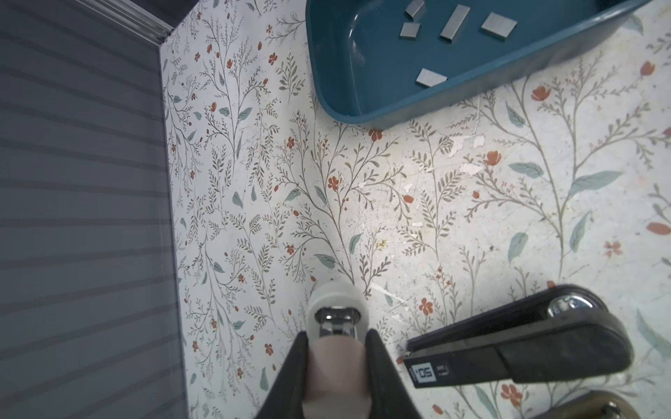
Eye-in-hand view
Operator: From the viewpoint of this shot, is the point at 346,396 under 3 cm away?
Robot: nope
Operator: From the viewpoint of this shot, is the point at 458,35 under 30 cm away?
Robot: yep
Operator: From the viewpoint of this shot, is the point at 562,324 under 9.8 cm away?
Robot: nope
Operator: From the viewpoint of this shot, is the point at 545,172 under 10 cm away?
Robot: nope
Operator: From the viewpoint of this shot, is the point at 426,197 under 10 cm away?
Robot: nope
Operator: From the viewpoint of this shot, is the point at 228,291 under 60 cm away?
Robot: yep
